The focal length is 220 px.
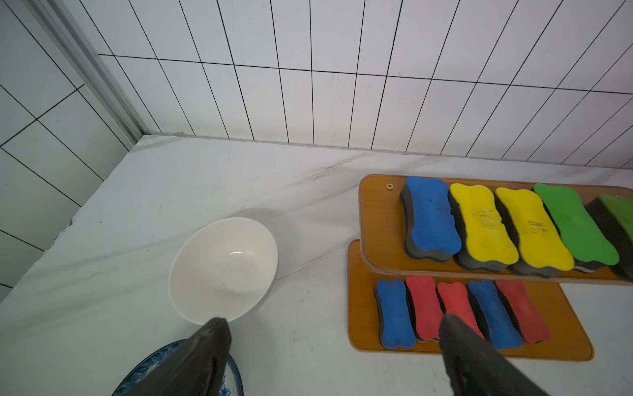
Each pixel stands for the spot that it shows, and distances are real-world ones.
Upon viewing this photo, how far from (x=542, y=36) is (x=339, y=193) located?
1.218 feet

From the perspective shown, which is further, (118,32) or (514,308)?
(118,32)

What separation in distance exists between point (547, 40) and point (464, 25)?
130 mm

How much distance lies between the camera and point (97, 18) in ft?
1.148

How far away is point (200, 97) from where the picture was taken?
428 millimetres

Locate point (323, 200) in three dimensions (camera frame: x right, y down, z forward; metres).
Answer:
(-0.006, 0.001, 0.385)

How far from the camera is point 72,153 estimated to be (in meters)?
0.390

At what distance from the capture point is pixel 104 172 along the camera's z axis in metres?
0.435

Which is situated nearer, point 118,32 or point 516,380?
point 516,380

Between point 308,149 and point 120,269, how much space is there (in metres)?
0.345

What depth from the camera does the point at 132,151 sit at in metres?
0.439

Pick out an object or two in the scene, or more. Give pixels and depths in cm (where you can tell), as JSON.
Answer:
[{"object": "white bowl", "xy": [223, 270], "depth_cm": 30.2}, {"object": "blue-patterned plate", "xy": [154, 363]}]

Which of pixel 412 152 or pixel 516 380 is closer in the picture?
pixel 516 380

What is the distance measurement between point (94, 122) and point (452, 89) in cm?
65.9

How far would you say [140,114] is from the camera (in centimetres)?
46.4

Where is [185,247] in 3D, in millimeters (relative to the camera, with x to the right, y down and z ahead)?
(-169, 53, 263)

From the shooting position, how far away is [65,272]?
300 millimetres

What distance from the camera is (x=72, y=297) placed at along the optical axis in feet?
0.931
